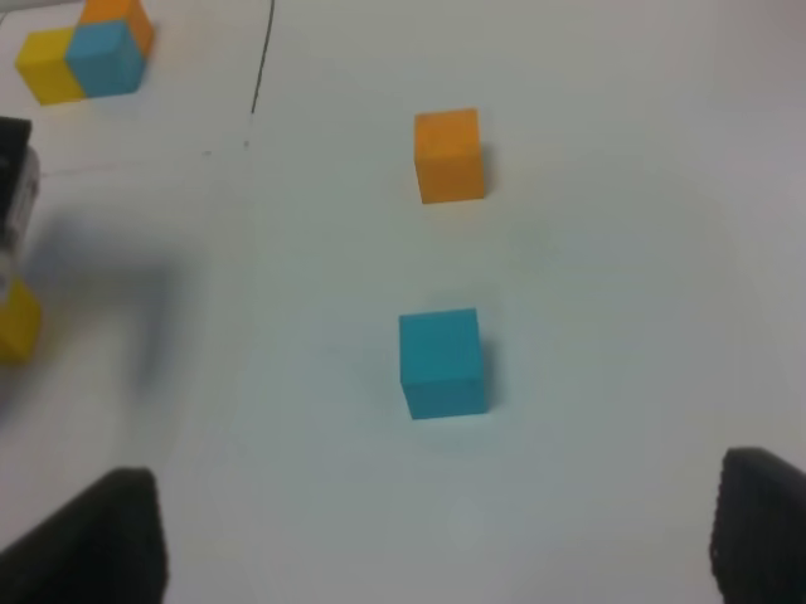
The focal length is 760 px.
1. Which way is the orange block near (448,162), left or right of the gripper jaws? Tell me briefly.
Right, no doubt.
2. What is the distance between the camera and the orange block near (448,162)? Tell me briefly.
Roughly 18.2 in.
